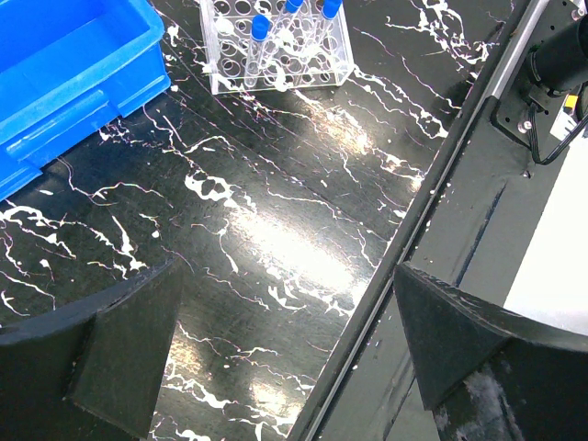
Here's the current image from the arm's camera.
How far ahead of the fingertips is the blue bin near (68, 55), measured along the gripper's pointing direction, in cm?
22.9 centimetres.

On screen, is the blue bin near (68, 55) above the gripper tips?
Yes.

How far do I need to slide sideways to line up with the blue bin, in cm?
19.8 centimetres left.

